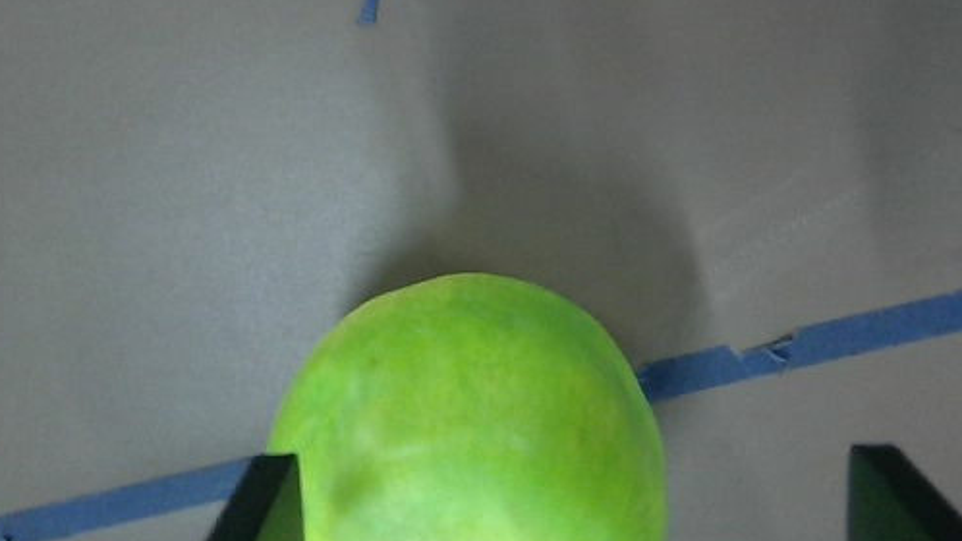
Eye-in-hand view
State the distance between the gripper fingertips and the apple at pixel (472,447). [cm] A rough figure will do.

about 2 centimeters

